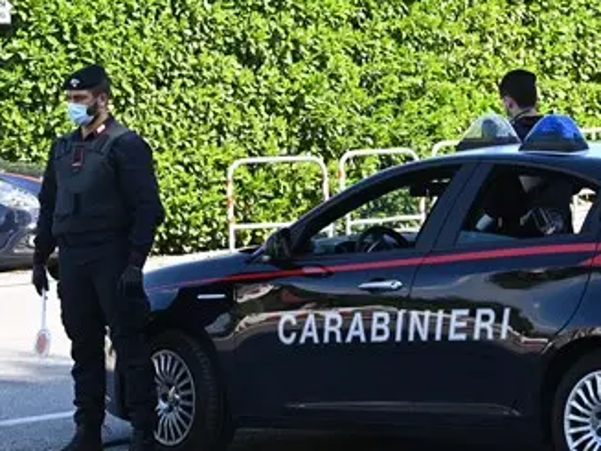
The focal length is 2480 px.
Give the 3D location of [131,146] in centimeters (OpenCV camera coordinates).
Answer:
(-77, -36, 1135)

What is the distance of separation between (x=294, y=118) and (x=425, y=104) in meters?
1.52

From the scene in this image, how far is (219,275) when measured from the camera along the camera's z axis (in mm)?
11592

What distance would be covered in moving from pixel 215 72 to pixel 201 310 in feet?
45.7

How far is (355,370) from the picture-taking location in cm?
1107

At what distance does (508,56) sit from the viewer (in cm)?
2726

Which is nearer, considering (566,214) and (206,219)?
(566,214)

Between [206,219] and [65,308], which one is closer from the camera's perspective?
[65,308]

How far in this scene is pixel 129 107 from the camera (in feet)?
81.6

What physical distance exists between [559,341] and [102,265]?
2.29 meters

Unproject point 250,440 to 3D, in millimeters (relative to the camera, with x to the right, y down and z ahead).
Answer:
(-246, 1068, 12333)

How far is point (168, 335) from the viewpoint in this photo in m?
11.7

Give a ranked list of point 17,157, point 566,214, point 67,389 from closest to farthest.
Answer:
point 566,214, point 67,389, point 17,157

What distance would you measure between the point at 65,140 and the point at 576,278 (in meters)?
2.72

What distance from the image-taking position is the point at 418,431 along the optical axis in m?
10.9

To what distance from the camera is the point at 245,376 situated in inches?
450

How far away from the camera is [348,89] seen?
26.0 meters

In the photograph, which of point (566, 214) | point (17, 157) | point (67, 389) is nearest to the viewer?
point (566, 214)

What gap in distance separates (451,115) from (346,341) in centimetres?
1574

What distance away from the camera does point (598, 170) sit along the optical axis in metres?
10.4

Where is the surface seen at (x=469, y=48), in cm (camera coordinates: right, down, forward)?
(184, -192, 2691)

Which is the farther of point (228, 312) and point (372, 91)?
point (372, 91)

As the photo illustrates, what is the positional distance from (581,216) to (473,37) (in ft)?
54.6
